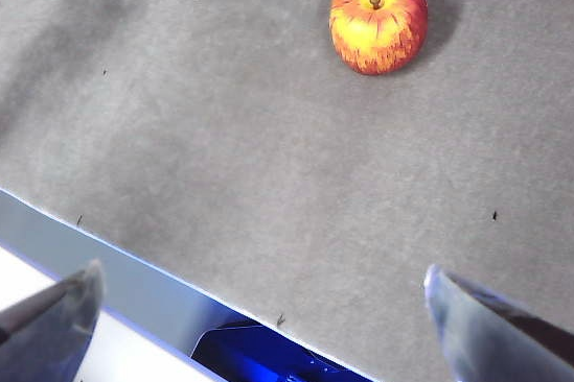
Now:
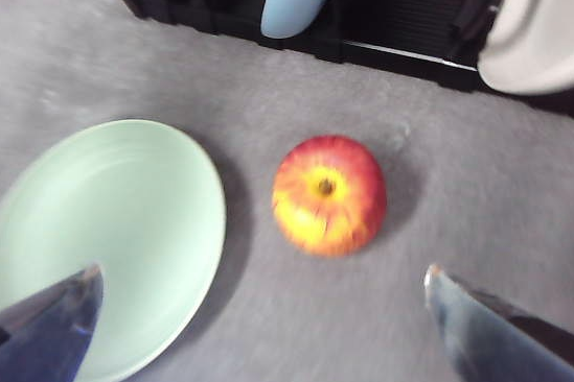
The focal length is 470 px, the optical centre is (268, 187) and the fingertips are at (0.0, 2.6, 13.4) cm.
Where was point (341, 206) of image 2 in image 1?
[390, 13]
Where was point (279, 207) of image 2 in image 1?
[336, 22]
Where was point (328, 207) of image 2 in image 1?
[379, 15]
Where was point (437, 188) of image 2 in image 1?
[472, 14]
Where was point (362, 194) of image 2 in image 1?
[407, 2]
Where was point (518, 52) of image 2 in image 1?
out of view
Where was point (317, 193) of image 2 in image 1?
[368, 6]
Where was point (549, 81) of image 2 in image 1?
out of view
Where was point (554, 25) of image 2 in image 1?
out of view
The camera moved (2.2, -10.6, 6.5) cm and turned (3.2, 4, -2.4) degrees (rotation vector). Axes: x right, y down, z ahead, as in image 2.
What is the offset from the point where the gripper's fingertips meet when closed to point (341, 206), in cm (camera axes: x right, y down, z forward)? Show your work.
Same point in image 1: (390, 13)
Lens distortion: small
Corrected for the turn = (390, 13) rotated by (-3.2, -4, 2.4) degrees = (360, 49)
Parallax in y = 49 − 206 = -157 px
Pixels from centre = 49 − 187 = -138 px
Depth = (focal length × move down − pixels from centre × move ahead) / parallax = (470 × (-10.6) − (-138) × 6.5) / (-157) = (-4982 − (-897)) / (-157) = -4085 / (-157) = 26.0 cm
Right of the camera = (x − centre x) × depth / focal length = (341 − 268) × 26.0 / 470 = 4.0 cm
Down from the camera = (y − centre y) × depth / focal length = (206 − 187) × 26.0 / 470 = 1.1 cm
Offset = (right, down, depth) − fingertips = (4.0, 1.1, 26.0) − (0.0, 2.6, 13.4) = (4.0, -1.5, 12.6) cm
Would the fingertips close on that exact spot? no
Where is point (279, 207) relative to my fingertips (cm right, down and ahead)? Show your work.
Same point in image 1: (336, 22)
Lens distortion: small
Corrected for the turn = (336, 22) rotated by (-3.2, -4, 2.4) degrees = (308, 54)
Parallax in y = 54 − 207 = -153 px
Pixels from centre = 54 − 187 = -133 px
Depth = (focal length × move down − pixels from centre × move ahead) / parallax = (470 × (-10.6) − (-133) × 6.5) / (-153) = (-4982 − (-864.5)) / (-153) = -4117.5 / (-153) = 26.9 cm
Right of the camera = (x − centre x) × depth / focal length = (279 − 268) × 26.9 / 470 = 0.6 cm
Down from the camera = (y − centre y) × depth / focal length = (207 − 187) × 26.9 / 470 = 1.1 cm
Offset = (right, down, depth) − fingertips = (0.6, 1.1, 26.9) − (0.0, 2.6, 13.4) = (0.6, -1.5, 13.5) cm
Would the fingertips close on that exact spot? no
